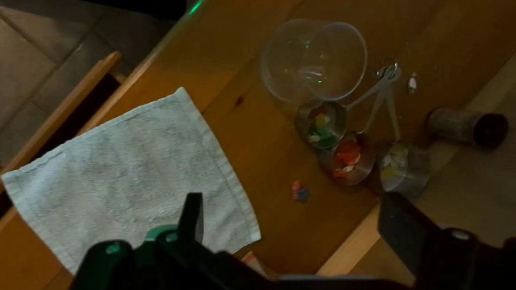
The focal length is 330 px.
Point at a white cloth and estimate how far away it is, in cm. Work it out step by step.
Location: (103, 190)
Endpoints: (49, 246), (226, 159)
Span in the image = sqrt((226 - 49)**2 + (246 - 159)**2) = 197 px
Physical span ~ 23.1 cm
Distance = focal length * physical span / span in the image = 330 * 23.1 / 197 = 38.7 cm
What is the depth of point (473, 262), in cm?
9.4
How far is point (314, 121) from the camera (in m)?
0.43
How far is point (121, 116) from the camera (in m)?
0.37
